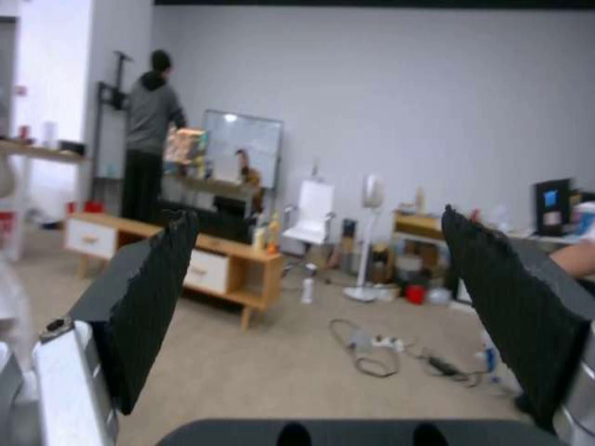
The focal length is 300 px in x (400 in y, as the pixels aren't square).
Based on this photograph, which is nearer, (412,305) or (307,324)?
(307,324)

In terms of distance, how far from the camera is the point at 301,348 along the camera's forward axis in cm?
197.9

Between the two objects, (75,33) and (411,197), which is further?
(411,197)

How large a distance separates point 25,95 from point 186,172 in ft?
7.511

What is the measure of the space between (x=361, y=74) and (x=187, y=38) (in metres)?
3.319

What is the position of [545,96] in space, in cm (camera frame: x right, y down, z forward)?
(352.0, -135.8, 428.6)

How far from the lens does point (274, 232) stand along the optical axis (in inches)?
88.83

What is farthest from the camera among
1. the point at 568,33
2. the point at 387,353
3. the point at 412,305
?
the point at 568,33

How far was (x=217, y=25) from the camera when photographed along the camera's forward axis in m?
5.553

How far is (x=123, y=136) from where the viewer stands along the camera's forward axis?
441.6cm

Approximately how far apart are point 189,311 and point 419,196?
3031 millimetres

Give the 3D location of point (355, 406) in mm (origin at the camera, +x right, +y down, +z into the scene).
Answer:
(284, 688, 1502)

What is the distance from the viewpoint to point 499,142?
4.442 metres

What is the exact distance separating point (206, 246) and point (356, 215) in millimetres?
3294

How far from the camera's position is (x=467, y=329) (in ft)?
9.623

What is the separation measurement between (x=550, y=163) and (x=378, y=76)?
2.645 meters

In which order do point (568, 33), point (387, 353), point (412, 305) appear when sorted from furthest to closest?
1. point (568, 33)
2. point (412, 305)
3. point (387, 353)

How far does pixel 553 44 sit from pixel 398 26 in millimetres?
2142

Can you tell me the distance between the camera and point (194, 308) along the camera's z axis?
225.0 centimetres

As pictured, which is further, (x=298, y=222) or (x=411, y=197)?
(x=411, y=197)

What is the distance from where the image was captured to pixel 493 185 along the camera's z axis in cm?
446.8

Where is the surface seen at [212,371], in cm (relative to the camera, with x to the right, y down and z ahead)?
(-44.1, 57.4, 154.7)

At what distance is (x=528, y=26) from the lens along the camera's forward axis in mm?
4336
